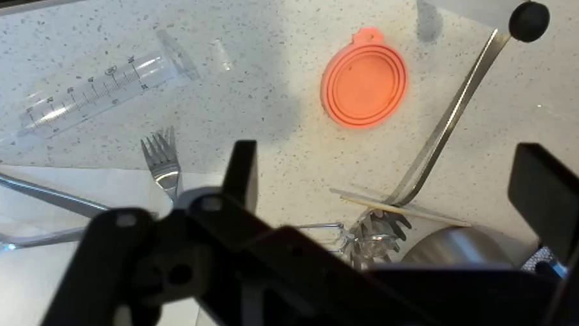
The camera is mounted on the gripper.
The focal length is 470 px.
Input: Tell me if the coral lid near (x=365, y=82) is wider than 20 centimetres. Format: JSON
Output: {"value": false}
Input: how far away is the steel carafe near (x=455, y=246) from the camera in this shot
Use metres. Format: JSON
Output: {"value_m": 0.589}
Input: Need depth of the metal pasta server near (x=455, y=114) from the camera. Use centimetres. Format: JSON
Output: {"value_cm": 53.1}
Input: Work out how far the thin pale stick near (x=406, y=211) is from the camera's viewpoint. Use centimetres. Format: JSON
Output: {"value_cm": 54.5}
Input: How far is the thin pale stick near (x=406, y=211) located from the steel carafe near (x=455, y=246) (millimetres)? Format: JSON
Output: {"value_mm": 99}
